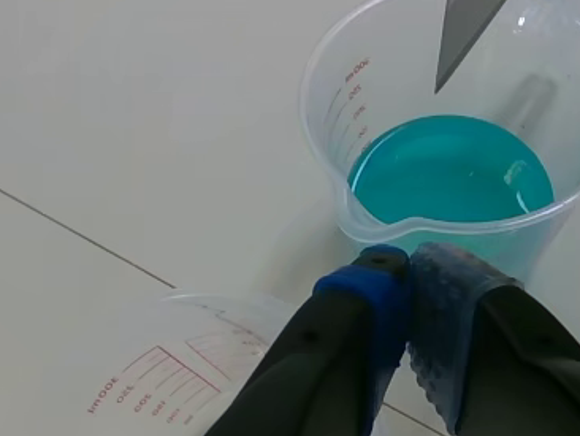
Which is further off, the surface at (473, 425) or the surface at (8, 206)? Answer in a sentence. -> The surface at (8, 206), it's more distant.
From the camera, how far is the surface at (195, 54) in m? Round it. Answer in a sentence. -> Its depth is about 0.34 m.
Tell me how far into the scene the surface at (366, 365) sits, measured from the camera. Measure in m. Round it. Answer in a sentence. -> The depth is 0.11 m.
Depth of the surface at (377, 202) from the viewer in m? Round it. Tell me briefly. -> 0.25 m, roughly.
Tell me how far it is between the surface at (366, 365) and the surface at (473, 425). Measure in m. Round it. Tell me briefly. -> Somewhere around 0.02 m.
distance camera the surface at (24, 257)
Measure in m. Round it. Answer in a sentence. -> That's 0.30 m.
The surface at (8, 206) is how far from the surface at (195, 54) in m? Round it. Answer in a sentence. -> That's roughly 0.12 m.
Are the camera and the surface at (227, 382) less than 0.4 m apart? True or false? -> true
